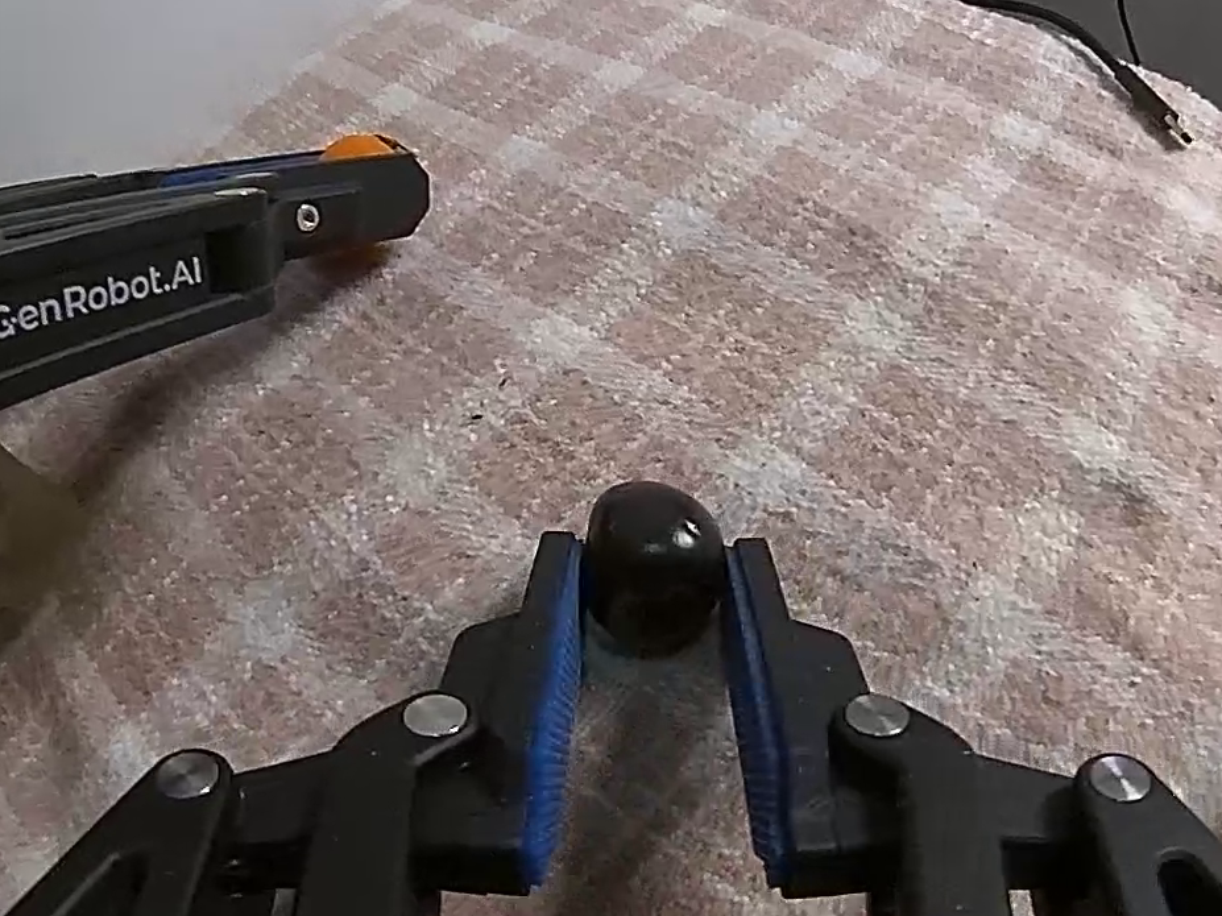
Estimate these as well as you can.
Question: How much distance separates the camera from the checked cloth, in cm?
Answer: Approximately 15.5 cm

Question: How much distance separates the camera from the dark round fruit, in cm?
Answer: Approximately 11.1 cm

Question: What gripper opening do I need for the dark round fruit, in cm?
Answer: Approximately 2.1 cm

